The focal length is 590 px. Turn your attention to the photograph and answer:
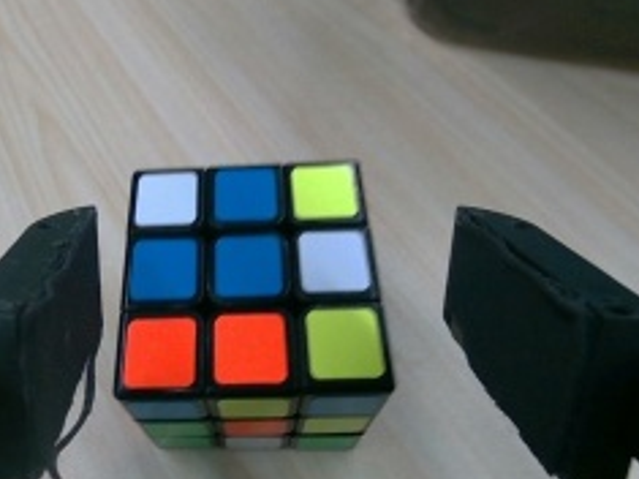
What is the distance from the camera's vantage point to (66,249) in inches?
3.12

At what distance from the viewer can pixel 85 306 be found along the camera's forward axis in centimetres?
8.5

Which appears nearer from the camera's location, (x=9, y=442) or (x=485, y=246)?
(x=9, y=442)

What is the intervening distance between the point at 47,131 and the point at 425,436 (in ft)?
0.555

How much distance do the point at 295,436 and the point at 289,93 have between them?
0.438ft

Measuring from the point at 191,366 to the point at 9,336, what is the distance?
60 mm

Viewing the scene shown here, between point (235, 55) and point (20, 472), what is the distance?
0.203 metres

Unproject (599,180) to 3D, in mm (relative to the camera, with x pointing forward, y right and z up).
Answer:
(221, 95, 21)

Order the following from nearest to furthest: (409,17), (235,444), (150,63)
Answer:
(235,444) → (150,63) → (409,17)

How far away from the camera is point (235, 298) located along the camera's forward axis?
12.6cm

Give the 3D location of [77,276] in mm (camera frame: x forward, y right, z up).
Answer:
(80, -34, -5)

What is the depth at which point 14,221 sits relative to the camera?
19.4cm

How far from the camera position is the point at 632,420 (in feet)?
0.245

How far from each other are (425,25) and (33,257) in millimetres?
213

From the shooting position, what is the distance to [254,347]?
122 millimetres

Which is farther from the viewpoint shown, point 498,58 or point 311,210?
point 498,58

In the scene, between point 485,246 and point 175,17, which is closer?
point 485,246

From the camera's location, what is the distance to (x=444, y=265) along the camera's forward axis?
0.655 ft

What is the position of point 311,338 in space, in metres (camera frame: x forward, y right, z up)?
(0.123, -0.002, -0.020)

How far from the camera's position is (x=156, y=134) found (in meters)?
0.218

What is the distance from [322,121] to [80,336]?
16.0cm

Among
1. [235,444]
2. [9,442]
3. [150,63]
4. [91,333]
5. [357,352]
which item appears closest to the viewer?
[9,442]

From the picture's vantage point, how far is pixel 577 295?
0.249ft
